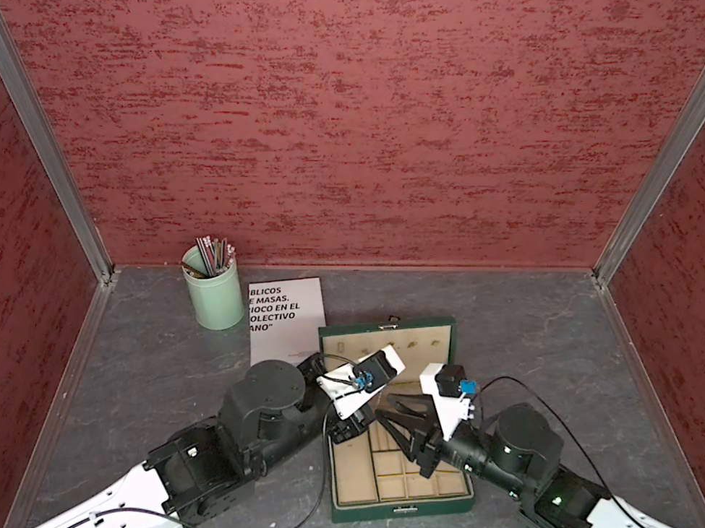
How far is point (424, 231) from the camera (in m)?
1.188
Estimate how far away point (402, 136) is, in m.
1.001
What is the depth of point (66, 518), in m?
0.448
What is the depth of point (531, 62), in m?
0.891
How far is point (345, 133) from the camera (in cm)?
99.2
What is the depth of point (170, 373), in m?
1.055
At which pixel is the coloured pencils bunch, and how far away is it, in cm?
(215, 256), 106.3 cm
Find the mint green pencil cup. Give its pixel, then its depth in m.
(218, 302), 1.087 m
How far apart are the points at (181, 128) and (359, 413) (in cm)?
69.8
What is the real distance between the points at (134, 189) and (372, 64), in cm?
55.0
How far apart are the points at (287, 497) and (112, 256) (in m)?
0.733
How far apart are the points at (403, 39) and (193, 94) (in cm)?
37.6
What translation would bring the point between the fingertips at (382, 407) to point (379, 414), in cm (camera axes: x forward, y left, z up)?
-2.1, 0.5, -0.6
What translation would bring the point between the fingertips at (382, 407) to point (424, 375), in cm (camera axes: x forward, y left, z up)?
-8.8, -4.3, 5.4
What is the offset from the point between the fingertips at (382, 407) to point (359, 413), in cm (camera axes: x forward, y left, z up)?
-15.5, 4.0, 1.9
